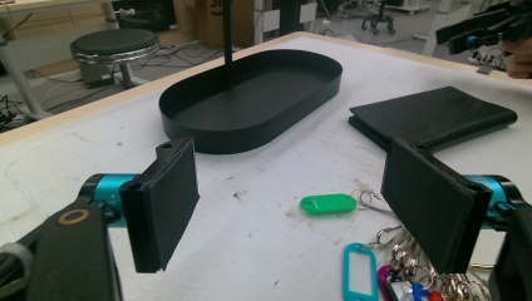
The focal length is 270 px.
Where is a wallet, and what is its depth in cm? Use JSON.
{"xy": [437, 117], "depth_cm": 32.7}
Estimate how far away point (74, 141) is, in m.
0.306
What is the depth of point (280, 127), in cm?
31.1
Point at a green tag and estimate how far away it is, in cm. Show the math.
Location: (336, 203)
Opposite edges: (301, 206), (355, 201)
Apparent size = √((355 - 301)² + (206 - 201)²) = 54 px
True size ≈ 4.7 cm
Distance = focal length × true size / apparent size = 270 × 4.7 / 54 = 23.5 cm
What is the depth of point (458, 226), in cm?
7.1
